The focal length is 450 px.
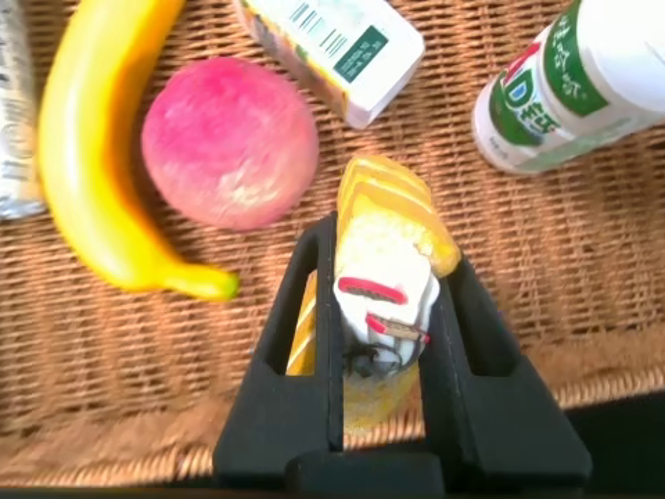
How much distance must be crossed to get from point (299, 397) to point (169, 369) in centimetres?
16.7

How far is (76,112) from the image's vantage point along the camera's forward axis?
189mm

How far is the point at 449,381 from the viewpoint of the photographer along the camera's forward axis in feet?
0.253

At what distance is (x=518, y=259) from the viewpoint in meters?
0.229

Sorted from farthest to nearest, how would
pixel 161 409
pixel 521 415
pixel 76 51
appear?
1. pixel 161 409
2. pixel 76 51
3. pixel 521 415

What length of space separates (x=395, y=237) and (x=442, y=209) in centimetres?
14.9

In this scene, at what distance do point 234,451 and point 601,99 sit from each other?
148 mm

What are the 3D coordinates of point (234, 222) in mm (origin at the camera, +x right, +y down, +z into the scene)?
(-39, -11, 184)

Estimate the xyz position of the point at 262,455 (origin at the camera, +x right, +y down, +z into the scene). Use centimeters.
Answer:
(-1.0, 3.0, 6.6)

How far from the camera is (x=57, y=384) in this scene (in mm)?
218

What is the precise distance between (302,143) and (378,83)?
44 mm

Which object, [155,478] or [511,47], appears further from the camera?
[511,47]

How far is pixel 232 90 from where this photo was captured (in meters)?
0.160

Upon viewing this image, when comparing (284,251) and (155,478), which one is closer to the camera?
(155,478)

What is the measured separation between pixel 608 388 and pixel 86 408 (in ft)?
0.754

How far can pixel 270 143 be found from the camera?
164 mm

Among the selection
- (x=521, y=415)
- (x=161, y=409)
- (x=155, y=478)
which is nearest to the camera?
(x=521, y=415)

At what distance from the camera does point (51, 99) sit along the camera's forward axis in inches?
7.51

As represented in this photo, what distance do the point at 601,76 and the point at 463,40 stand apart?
0.114 meters

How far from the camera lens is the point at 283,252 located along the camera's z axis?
226 mm

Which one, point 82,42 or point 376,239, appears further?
point 82,42

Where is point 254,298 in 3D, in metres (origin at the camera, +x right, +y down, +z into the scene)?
(-0.039, 0.024, 0.224)

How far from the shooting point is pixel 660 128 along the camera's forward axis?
0.235 meters
